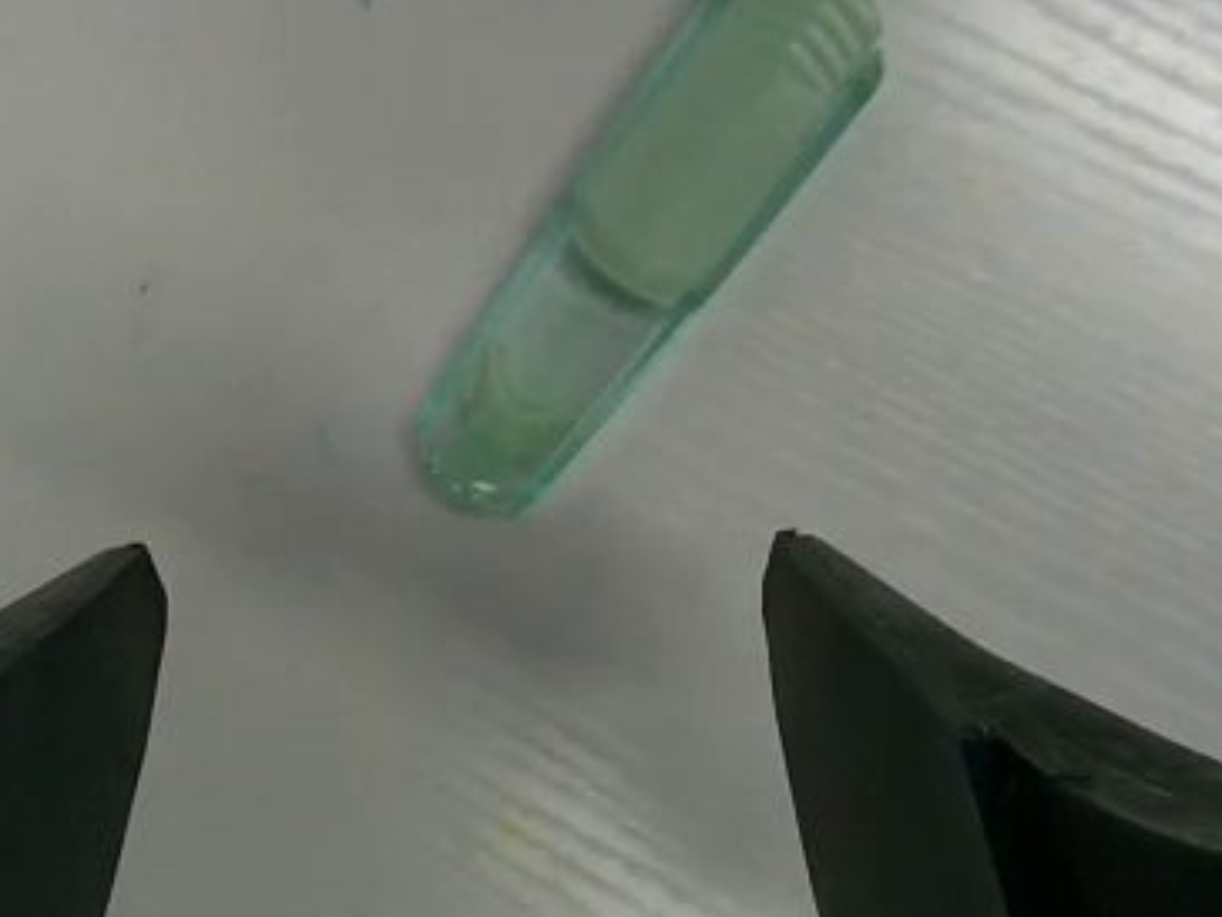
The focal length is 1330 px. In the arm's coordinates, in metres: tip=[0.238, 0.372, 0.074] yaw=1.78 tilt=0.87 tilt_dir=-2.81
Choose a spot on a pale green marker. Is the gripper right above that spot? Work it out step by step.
Pale green marker: at (750, 92)
Going straight down, the gripper lands at: (518, 532)
Offset right in the image ≈ 0.034 m
Offset up in the image ≈ 0.061 m
Image right, in the arm's axes = (cos(yaw), sin(yaw)) = (cos(1.78), sin(1.78)) = (-0.208, 0.978)
Image up, in the arm's axes = (-sin(yaw), cos(yaw)) = (-0.978, -0.208)
Move = offset right * image right + offset up * image up = 0.034 * (-0.208, 0.978) + 0.061 * (-0.978, -0.208) = (-0.067, 0.021) m
New position = tip + move = (0.238, 0.372) + (-0.067, 0.021) = (0.171, 0.393) m
Distance to move = sqrt((-0.067)^2 + 0.021^2) = 0.070 m
Lined up (within 0.02 m)? 0.070 >= 0.02, so no
